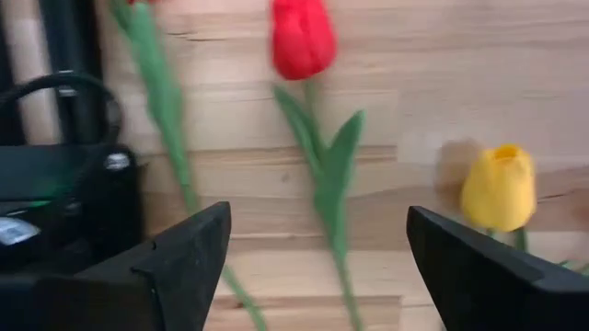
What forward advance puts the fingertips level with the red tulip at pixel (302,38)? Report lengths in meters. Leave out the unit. 0.058
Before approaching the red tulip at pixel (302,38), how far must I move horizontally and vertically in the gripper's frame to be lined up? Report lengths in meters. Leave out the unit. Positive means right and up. -0.008, 0.065
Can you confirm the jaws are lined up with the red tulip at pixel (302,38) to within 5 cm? no
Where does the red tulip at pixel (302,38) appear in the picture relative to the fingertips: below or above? above
